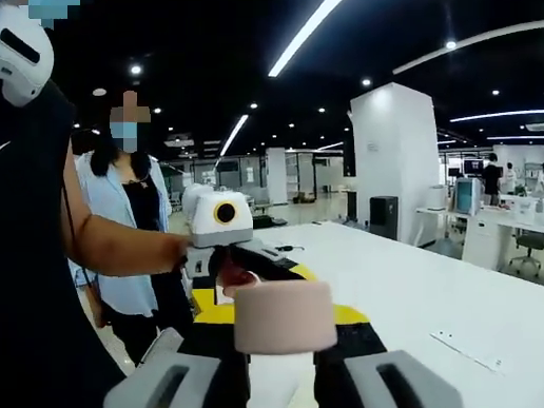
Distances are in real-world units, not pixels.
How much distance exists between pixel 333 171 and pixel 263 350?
18.589 feet

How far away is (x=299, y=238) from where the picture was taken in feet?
5.30

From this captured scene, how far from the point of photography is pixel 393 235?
275.5 centimetres

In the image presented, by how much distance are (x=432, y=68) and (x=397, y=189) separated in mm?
1957

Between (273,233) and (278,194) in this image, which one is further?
(278,194)

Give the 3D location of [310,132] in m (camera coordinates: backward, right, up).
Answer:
(-5.558, 0.992, 1.881)

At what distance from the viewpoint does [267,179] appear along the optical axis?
583.6 cm

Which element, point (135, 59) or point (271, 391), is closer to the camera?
point (271, 391)

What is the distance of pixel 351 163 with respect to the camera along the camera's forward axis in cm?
377.9

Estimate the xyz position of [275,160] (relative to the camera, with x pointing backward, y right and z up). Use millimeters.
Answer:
(-5784, 92, 1137)

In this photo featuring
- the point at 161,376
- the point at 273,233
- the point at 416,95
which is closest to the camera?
the point at 161,376

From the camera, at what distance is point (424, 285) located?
715 mm

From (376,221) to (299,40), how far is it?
2467mm

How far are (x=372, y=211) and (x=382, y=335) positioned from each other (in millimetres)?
2641

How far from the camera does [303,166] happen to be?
5633mm

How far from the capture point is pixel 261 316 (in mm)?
59

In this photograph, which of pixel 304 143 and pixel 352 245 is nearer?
pixel 352 245

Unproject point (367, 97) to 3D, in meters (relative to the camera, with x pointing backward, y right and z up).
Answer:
(-3.041, 1.506, 1.719)

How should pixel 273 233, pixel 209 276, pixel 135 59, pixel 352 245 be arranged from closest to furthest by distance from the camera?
pixel 209 276 < pixel 352 245 < pixel 273 233 < pixel 135 59

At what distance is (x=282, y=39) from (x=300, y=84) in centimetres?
122.8

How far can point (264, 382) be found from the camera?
0.40m

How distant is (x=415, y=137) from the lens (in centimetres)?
267.8

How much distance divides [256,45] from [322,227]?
7.350ft
